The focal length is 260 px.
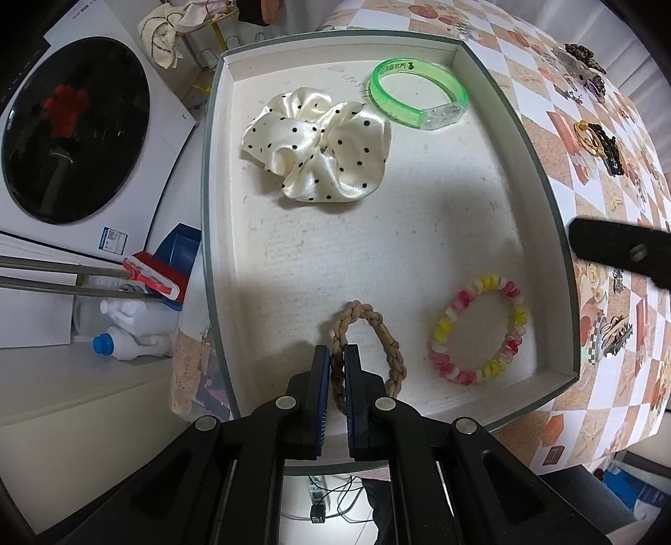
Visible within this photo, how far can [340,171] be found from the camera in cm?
12.5

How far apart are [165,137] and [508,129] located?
941mm

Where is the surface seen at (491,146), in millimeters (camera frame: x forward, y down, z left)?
(155, -109, -120)

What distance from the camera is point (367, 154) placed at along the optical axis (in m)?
0.122

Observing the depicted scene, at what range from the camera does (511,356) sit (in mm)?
139

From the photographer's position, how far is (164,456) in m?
0.048

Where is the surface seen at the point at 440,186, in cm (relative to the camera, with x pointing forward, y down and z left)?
(15.0, -6.5, -6.6)

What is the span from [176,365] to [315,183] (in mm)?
155

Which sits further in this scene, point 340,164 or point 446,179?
point 446,179

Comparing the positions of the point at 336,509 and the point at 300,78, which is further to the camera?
the point at 336,509

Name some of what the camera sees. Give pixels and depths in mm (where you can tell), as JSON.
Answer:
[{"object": "small blue-and-white sticker", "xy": [111, 240]}, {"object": "white appliance", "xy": [165, 138], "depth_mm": 625}]

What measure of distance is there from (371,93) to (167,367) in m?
0.818

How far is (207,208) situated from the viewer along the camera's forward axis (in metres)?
0.119

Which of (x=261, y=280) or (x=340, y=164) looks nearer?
(x=340, y=164)

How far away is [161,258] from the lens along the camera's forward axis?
2.257ft

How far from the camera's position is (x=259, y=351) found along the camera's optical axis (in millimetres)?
143

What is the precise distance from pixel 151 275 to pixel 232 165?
569 mm

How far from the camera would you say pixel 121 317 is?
20.03 inches
